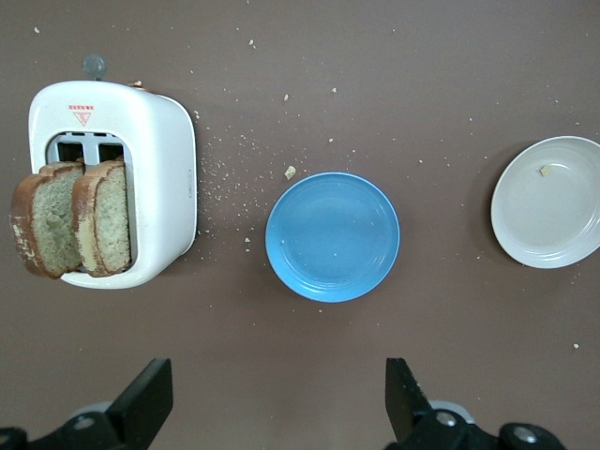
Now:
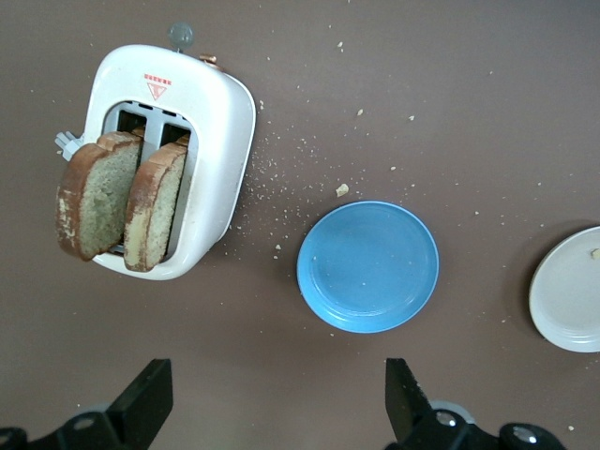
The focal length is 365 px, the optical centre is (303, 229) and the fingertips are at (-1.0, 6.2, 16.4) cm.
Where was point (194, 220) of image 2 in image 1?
[147, 223]
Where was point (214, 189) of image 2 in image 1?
[158, 192]
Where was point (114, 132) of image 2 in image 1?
[56, 162]
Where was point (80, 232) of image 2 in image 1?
[40, 252]
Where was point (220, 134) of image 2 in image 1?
[149, 141]
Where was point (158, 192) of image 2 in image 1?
[97, 199]
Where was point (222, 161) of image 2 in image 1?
[159, 166]
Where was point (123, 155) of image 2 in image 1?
[66, 179]
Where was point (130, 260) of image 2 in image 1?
[89, 265]
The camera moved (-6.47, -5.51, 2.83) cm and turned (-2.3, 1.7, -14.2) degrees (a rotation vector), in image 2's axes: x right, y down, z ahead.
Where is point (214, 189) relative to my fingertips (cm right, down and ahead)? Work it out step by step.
In image 1: (158, 192)
Lens distortion: small
Corrected for the turn = (158, 192) rotated by (2.3, -1.7, 14.2) degrees = (160, 140)
Parallax in x = 160 - 214 = -54 px
Pixels from centre = 160 - 303 = -143 px
Depth = (focal length · move right - pixels from centre · move ahead) / parallax = (365 · (-6.47) - (-143) · 2.83) / (-54) = (-2361.55 - (-404.69)) / (-54) = -1956.86 / (-54) = 36.2 cm
Right of the camera = (x - centre x) · depth / focal length = (214 - 303) · 36.2 / 365 = -8.8 cm
Down from the camera = (y - centre y) · depth / focal length = (189 - 229) · 36.2 / 365 = -4.0 cm
From the fingertips = (right, down, depth) - fingertips = (-8.8, -4.0, 36.2) - (-1.0, 6.2, 16.4) = (-7.8, -10.2, 19.8) cm
Is that point where the fingertips would close? no
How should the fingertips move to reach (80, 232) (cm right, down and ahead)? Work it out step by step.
In image 1: (40, 252)
Lens distortion: small
Corrected for the turn = (40, 252) rotated by (2.3, -1.7, 14.2) degrees = (27, 170)
Parallax in y = 170 - 232 = -62 px
Pixels from centre = 170 - 229 = -59 px
Depth = (focal length · move down - pixels from centre · move ahead) / parallax = (365 · (-5.51) - (-59) · 2.83) / (-62) = (-2011.15 - (-166.97)) / (-62) = -1844.18 / (-62) = 29.7 cm
Right of the camera ≈ -18.4 cm
Down from the camera ≈ 0.3 cm
From the fingertips = (right, down, depth) - fingertips = (-18.4, 0.3, 29.7) - (-1.0, 6.2, 16.4) = (-17.4, -5.9, 13.3) cm
Is that point where the fingertips would close? no
